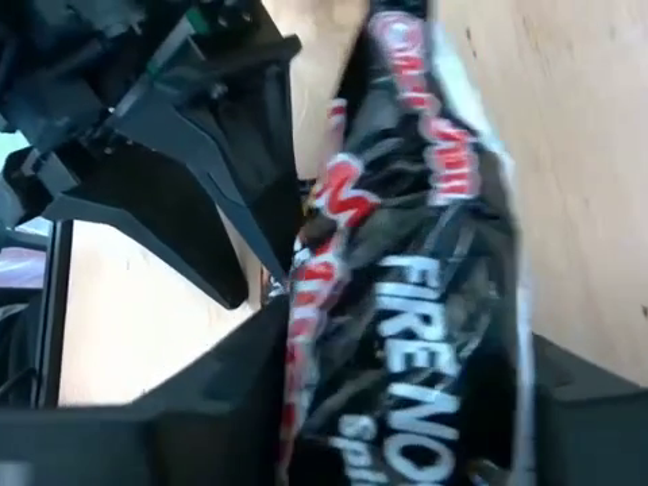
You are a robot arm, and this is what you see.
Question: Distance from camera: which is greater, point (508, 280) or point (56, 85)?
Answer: Point (56, 85)

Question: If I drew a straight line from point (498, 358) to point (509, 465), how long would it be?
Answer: 0.016m

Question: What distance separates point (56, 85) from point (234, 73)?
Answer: 0.052m

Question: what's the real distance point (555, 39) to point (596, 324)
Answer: 0.078m

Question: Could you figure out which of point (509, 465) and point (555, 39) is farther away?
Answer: Point (555, 39)

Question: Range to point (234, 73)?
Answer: 0.118m

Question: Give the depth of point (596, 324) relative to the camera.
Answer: 0.103m

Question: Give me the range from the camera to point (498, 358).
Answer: 0.065m

